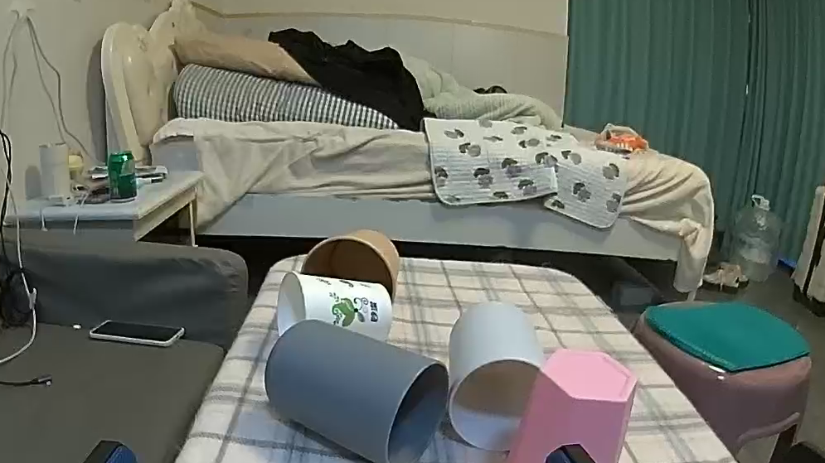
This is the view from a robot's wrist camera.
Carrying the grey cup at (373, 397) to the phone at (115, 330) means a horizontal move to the left in the frame.
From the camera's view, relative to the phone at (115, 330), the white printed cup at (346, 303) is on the right.
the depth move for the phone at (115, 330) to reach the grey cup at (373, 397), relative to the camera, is closer
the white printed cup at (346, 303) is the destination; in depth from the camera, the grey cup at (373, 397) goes farther
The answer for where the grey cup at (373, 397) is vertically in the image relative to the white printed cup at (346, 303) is down.
